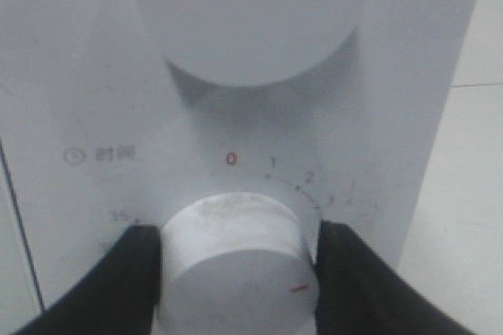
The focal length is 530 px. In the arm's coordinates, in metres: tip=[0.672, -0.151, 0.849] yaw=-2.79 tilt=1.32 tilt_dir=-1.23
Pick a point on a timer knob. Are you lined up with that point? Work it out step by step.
Timer knob: at (233, 257)
Where the gripper would land, going straight down: (236, 262)
Offset right in the image ≈ -0.001 m
Offset up in the image ≈ -0.007 m
Image right, in the arm's axes = (cos(yaw), sin(yaw)) = (cos(-2.79), sin(-2.79)) = (-0.939, -0.344)
Image up, in the arm's axes = (-sin(yaw), cos(yaw)) = (0.344, -0.939)
Move = offset right · image right + offset up · image up = -0.001 · (-0.939, -0.344) + (-0.007) · (0.344, -0.939) = (-0.001, 0.007) m
New position = tip + move = (0.672, -0.151) + (-0.001, 0.007) = (0.671, -0.144) m
Distance to move = √((-0.001)² + 0.007²) = 0.007 m
Lined up (within 0.02 m)? 0.007 < 0.02, so yes
